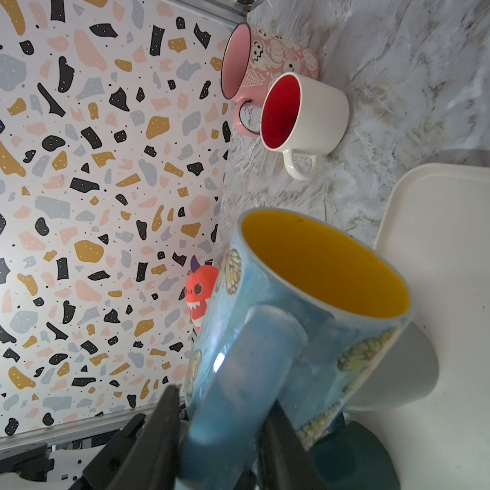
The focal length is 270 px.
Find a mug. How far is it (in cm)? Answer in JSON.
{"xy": [306, 108], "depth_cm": 30.8}
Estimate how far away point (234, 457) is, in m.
0.074
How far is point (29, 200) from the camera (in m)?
0.595
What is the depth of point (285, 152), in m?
0.347
